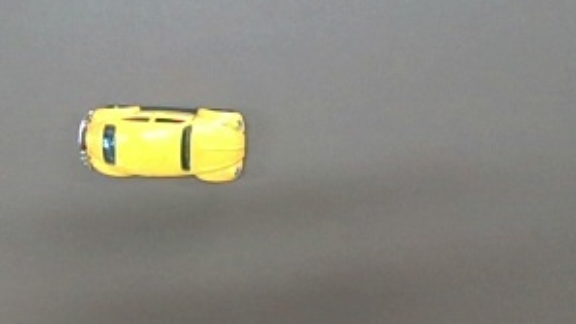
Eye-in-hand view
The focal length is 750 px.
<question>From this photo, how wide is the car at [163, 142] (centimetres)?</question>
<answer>About 4.4 cm</answer>
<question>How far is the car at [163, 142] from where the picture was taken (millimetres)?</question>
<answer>About 477 mm</answer>
